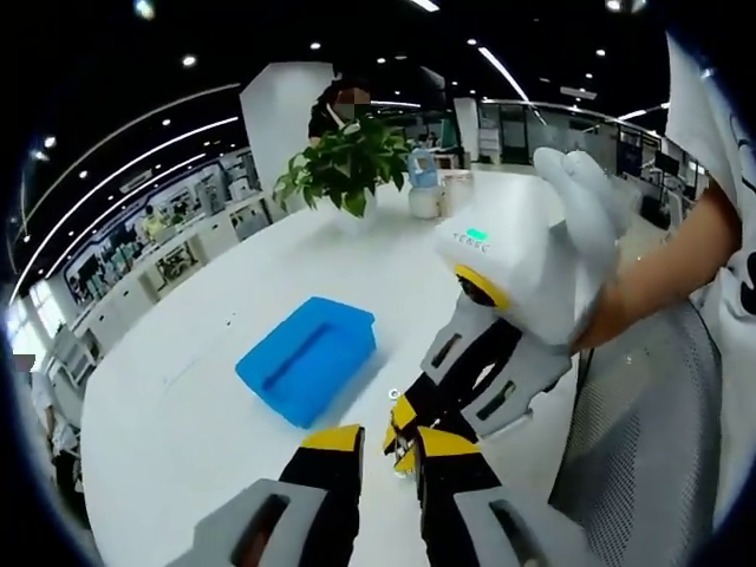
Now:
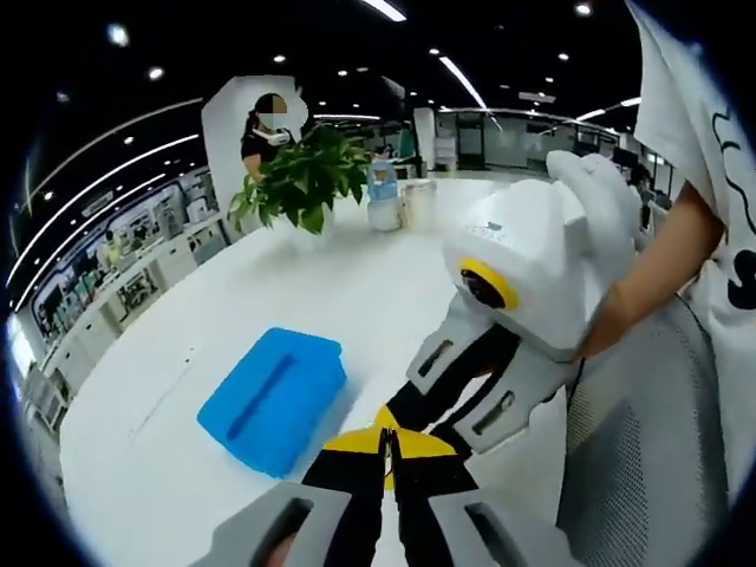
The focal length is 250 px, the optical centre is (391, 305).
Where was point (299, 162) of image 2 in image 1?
[341, 148]
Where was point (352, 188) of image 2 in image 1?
[393, 175]
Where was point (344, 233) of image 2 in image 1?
[385, 217]
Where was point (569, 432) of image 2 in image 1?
[575, 422]
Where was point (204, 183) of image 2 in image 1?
[245, 164]
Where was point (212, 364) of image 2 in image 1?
[252, 328]
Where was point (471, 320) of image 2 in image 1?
moved
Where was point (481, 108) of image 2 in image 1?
[523, 100]
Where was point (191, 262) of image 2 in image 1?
[233, 238]
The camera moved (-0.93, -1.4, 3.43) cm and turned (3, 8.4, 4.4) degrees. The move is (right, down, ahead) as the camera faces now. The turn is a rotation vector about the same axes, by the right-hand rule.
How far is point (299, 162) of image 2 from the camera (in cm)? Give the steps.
Same point in image 1: (341, 148)
Lens distortion: too large to triangulate
Estimated depth ~ 47.5 cm
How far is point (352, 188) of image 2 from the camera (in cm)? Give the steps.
Same point in image 1: (393, 175)
Lens distortion: too large to triangulate
Estimated depth ~ 59.9 cm
